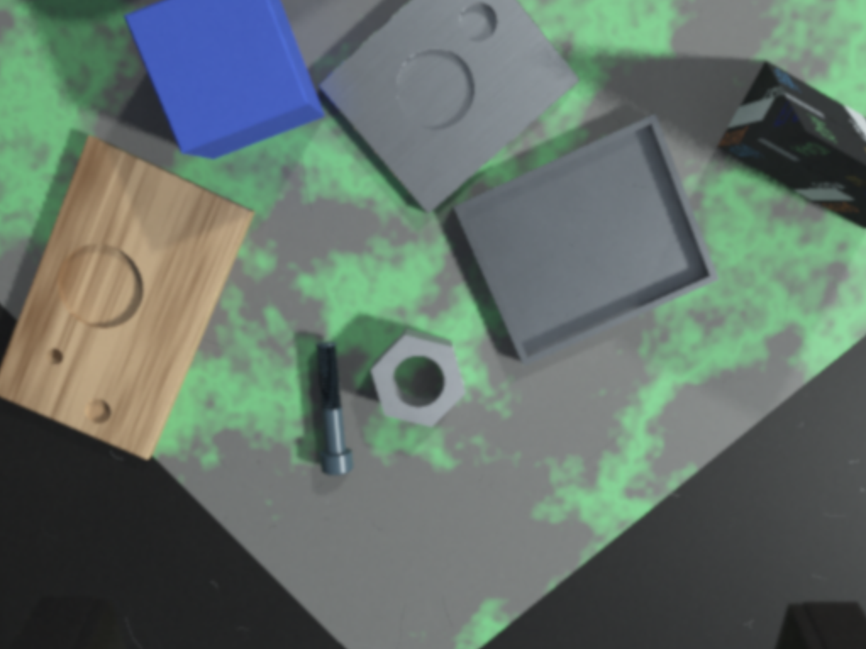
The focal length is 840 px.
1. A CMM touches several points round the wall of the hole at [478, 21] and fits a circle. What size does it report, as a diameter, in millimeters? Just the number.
16
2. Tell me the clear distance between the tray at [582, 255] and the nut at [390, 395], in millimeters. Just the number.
26
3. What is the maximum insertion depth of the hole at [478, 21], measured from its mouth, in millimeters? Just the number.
4
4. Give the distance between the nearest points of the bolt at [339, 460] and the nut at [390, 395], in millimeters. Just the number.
16
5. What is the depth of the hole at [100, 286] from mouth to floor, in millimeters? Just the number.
5
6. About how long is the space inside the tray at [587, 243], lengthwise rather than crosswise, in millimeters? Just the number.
91
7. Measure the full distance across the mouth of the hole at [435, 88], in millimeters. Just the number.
34
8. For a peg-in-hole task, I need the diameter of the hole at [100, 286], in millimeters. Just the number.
39
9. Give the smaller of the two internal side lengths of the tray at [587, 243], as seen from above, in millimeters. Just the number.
74
